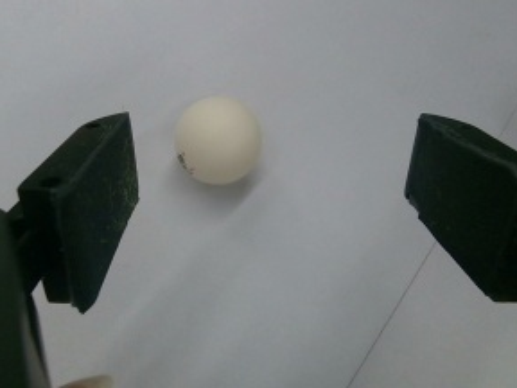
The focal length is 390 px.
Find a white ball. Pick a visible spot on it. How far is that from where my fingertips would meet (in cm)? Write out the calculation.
Where the fingertips would meet: at (264, 155), depth ≈ 10.8 cm
White ball: at (218, 128), depth ≈ 16.3 cm
Ahead = object depth − fingertip depth = 16.3 − 10.8 = 5.5 cm
Right of the fingertips ≈ -1.7 cm
Down from the fingertips ≈ -1.4 cm
Distance = √(ahead² + right² + down²) = √(5.5² + (-1.7)² + (-1.4)²) = 5.9 cm
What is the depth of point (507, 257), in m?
0.08
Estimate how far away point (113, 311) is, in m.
0.16
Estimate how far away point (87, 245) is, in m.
0.08
